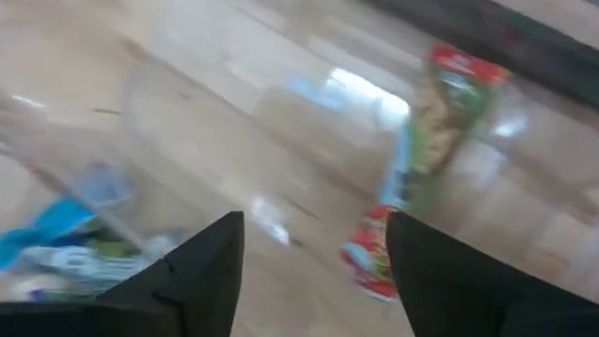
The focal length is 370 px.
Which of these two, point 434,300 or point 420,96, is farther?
point 420,96

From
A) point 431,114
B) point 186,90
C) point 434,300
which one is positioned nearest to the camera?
point 434,300

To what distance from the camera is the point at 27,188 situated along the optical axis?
280 millimetres

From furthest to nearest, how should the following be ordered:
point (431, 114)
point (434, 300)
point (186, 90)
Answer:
point (186, 90) → point (431, 114) → point (434, 300)

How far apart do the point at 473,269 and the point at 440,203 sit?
147mm

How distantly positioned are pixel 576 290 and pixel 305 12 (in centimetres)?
21.2

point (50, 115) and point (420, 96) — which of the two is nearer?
point (420, 96)

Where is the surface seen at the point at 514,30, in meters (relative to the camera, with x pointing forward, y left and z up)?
(0.191, -0.108, 0.070)

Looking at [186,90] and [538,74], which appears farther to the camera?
[186,90]

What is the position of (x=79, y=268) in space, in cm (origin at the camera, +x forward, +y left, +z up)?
(23.0, 14.0, -6.4)

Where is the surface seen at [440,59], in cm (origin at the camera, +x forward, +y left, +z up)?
(19.4, -7.2, 5.6)

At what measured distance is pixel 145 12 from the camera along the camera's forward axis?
0.819 feet

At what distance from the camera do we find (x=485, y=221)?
207 mm

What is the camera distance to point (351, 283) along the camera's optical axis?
22.4cm

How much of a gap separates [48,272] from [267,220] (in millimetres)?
151

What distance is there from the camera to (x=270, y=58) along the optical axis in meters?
0.23

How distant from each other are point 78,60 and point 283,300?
225 mm

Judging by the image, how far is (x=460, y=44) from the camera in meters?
0.20

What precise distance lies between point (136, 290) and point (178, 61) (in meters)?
0.21

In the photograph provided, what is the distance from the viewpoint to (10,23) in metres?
0.28

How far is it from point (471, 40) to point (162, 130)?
0.20 meters

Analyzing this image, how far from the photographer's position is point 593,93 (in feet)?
0.62

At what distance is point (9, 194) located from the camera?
0.932 ft
